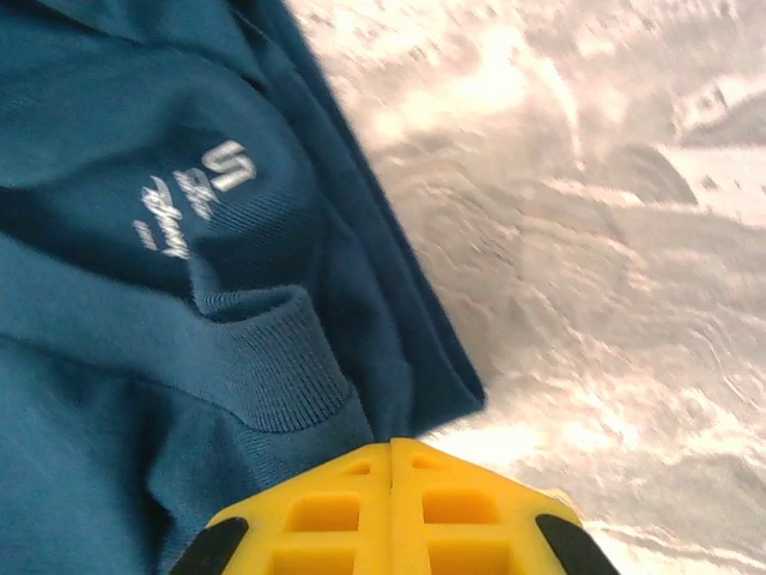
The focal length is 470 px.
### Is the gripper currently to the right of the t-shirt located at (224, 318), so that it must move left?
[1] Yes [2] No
1

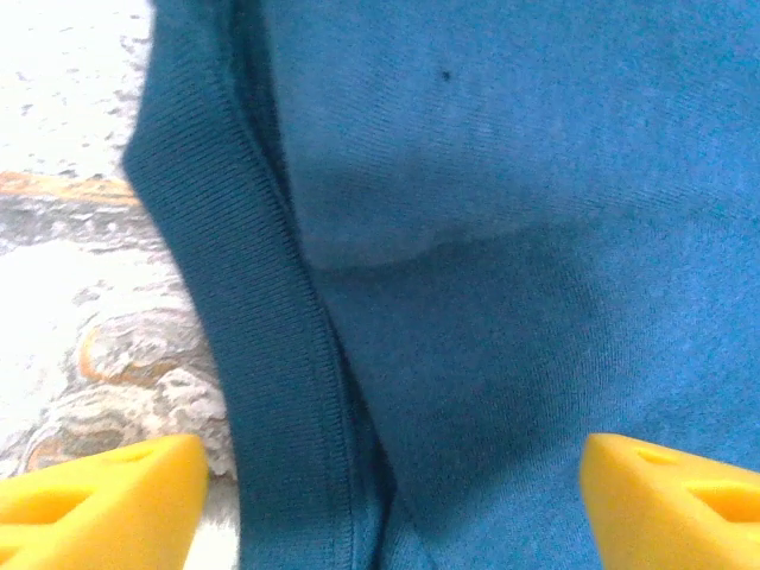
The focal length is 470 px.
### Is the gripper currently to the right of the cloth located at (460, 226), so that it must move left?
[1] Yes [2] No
2

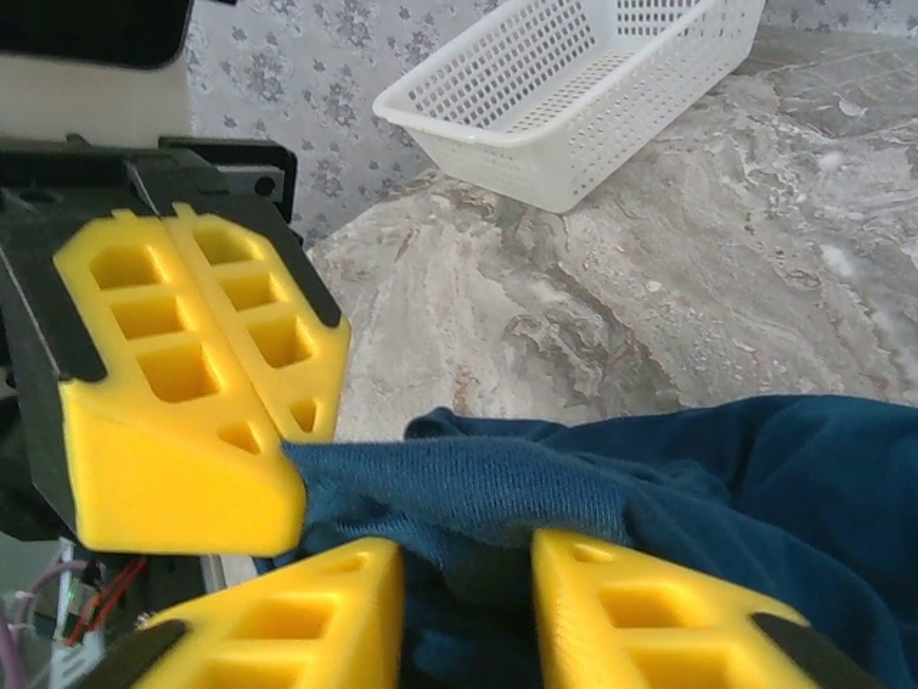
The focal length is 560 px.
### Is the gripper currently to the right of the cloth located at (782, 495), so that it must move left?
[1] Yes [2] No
2

